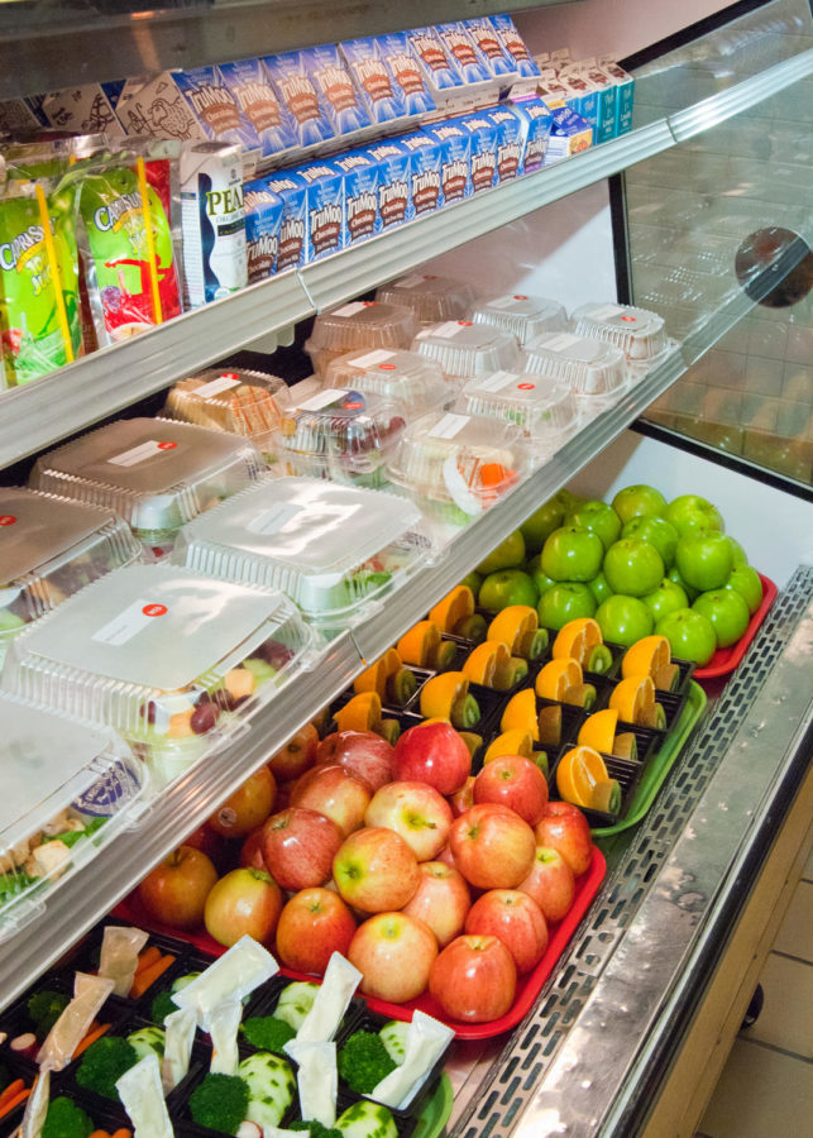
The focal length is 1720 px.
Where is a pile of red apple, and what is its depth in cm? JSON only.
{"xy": [385, 866], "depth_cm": 146.7}
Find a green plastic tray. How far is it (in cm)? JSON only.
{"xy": [659, 764], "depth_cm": 176.8}
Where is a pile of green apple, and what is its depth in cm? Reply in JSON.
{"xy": [629, 569], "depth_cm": 194.0}
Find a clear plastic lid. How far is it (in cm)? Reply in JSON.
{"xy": [309, 544], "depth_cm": 136.3}
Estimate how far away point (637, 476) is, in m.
2.136
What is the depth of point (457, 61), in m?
1.654
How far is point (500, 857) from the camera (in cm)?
150.1
